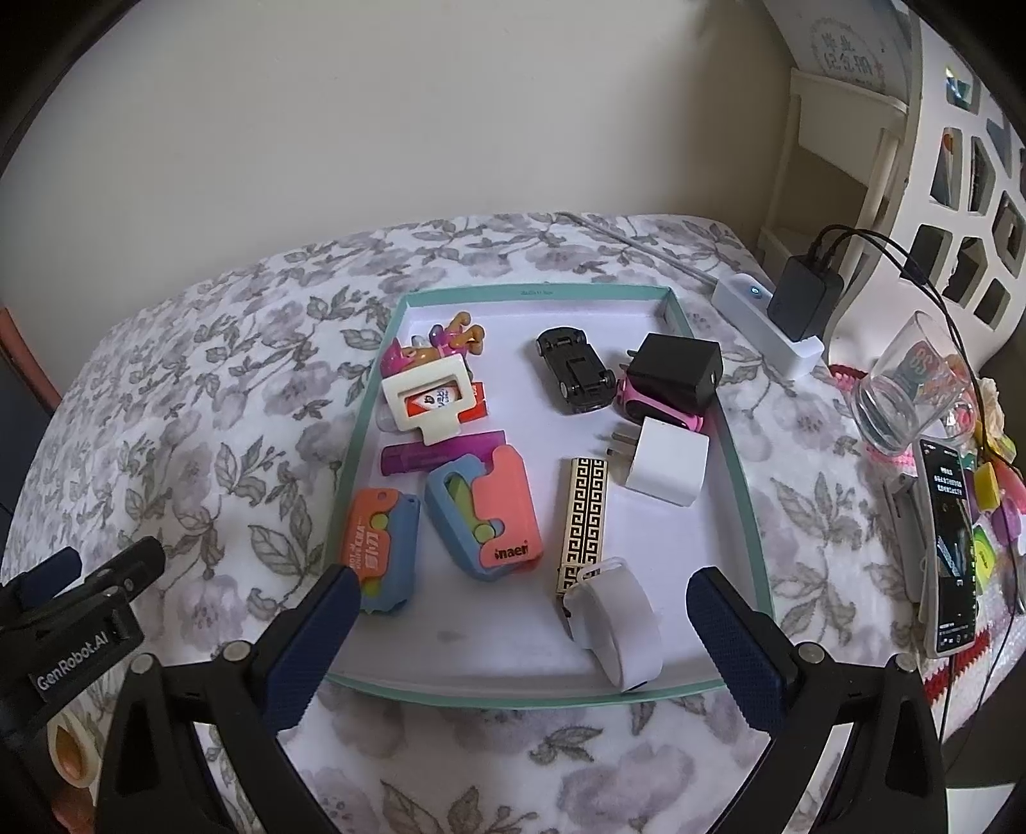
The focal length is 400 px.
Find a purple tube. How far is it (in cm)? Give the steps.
Location: (442, 451)
Opposite edges: (380, 461), (497, 447)
Size in pixels = √((497 - 380)² + (461 - 447)²) = 118 px
True size ≈ 7.4 cm
Depth = focal length × true size / size in pixels = 400 × 7.4 / 118 = 25.1 cm
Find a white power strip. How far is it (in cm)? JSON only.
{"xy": [762, 323], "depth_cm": 27.8}
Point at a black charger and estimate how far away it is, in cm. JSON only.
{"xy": [672, 370], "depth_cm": 21.8}
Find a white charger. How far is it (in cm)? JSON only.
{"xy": [667, 467], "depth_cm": 20.4}
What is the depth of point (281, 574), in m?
0.209
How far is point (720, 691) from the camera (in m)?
0.160
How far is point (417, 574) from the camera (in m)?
0.206
